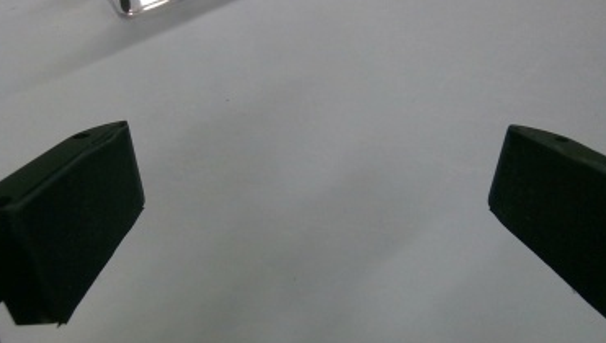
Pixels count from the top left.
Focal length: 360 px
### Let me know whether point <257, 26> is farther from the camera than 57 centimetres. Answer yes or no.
No

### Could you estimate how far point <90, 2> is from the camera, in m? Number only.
0.235

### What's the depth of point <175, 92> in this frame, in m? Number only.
0.202

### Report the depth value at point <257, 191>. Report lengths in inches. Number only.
6.9

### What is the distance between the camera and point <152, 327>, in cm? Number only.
14.4

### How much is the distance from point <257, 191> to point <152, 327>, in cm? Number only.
7.4

